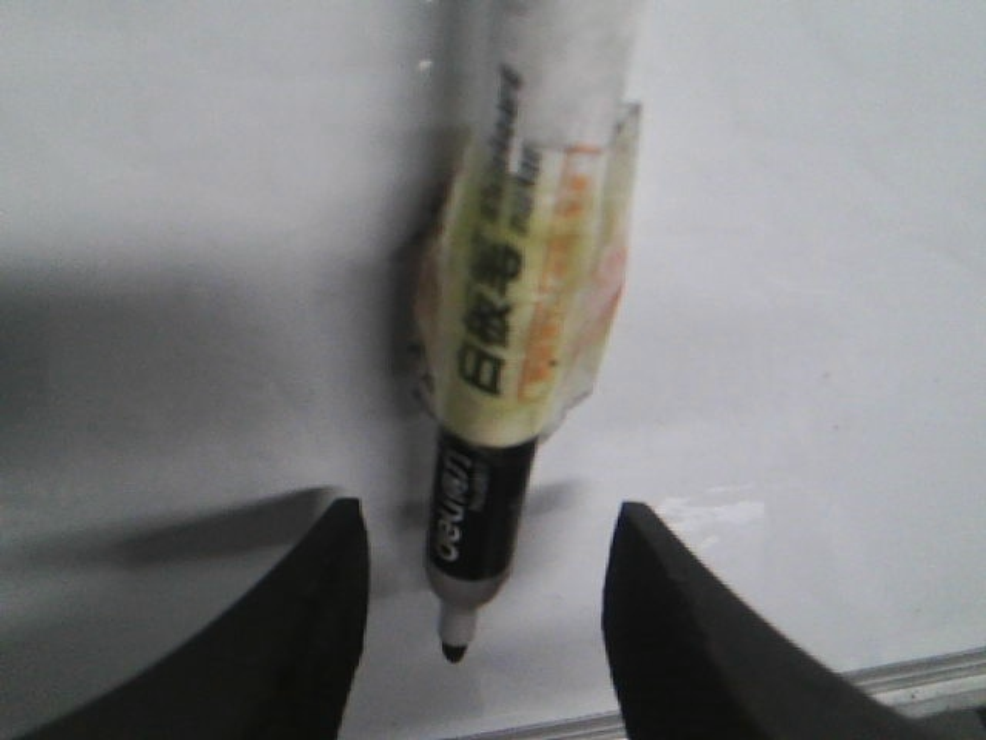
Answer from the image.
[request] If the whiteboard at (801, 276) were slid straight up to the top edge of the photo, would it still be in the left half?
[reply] no
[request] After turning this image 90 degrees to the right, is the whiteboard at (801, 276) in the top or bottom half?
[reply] bottom
